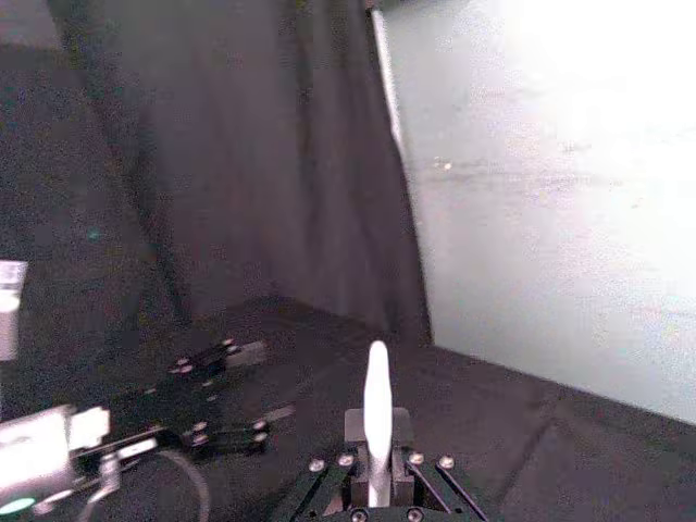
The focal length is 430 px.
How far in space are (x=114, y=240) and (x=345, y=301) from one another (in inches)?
17.50

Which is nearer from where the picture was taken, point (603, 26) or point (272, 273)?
point (603, 26)

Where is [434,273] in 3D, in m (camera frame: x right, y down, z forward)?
(0.183, 0.024, 0.897)

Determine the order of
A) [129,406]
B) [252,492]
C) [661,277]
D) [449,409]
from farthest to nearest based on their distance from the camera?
1. [661,277]
2. [449,409]
3. [252,492]
4. [129,406]

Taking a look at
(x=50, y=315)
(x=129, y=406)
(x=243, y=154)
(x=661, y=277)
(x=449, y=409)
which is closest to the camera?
(x=129, y=406)

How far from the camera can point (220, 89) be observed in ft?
2.337

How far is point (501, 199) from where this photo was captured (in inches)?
28.73

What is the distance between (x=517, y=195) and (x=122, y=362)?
0.699 m

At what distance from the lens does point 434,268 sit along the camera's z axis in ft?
2.924

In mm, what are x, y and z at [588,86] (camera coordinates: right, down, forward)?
(330, -240, 579)

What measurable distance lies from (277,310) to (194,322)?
0.527 ft

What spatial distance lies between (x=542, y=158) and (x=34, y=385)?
0.862 meters

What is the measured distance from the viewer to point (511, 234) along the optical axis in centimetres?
74.1

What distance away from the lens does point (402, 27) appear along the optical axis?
74.6cm

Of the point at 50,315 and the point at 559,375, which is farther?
the point at 559,375

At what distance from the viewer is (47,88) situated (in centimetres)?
59.5

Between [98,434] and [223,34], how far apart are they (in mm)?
633

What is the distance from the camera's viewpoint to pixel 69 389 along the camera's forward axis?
0.637 m

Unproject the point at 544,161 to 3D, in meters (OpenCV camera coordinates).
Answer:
(0.304, -0.155, 0.657)

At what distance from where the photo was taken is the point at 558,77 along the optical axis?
1.973 feet

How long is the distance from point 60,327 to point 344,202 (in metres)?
0.527

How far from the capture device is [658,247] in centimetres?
58.7

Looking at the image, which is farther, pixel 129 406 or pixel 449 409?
pixel 449 409
